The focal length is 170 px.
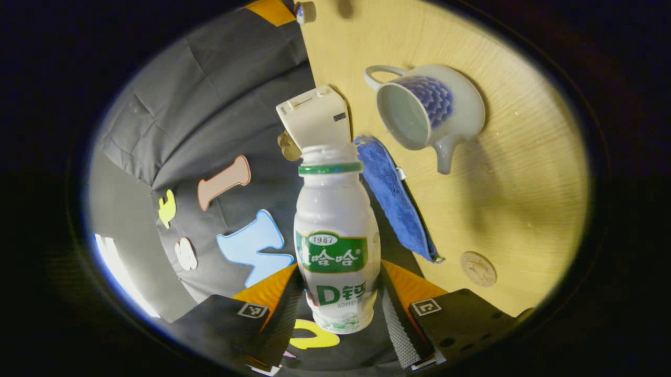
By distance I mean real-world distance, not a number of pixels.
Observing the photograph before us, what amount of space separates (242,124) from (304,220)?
0.821 m

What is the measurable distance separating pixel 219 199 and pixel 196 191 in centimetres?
22.9

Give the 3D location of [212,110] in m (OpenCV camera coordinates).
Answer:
(-0.660, -0.487, 0.602)

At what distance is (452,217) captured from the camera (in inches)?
9.12

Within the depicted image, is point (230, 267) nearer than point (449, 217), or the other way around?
point (449, 217)

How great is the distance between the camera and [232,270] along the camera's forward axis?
21.31 inches

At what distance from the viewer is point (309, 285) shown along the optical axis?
9.6 centimetres

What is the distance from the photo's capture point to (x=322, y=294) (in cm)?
9.3

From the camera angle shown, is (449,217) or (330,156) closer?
(330,156)

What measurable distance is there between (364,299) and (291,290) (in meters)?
0.054

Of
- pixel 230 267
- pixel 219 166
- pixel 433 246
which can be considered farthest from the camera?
pixel 219 166

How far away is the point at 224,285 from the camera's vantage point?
0.530 metres

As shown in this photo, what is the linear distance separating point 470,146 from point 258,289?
0.798ft

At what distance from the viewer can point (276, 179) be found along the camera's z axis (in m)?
0.594

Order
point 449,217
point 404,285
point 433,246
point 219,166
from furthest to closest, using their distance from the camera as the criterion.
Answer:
point 219,166, point 433,246, point 449,217, point 404,285

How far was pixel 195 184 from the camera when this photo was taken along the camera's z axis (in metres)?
0.670

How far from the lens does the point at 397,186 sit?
337 millimetres

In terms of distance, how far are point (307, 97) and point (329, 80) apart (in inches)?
3.76

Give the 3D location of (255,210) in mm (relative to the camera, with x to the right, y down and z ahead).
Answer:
(-310, 83, 581)

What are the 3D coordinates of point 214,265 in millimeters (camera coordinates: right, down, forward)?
(-572, 396, 556)

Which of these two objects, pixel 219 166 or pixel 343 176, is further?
pixel 219 166

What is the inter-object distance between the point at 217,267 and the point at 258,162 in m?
0.590

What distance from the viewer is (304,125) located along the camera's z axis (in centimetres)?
38.5
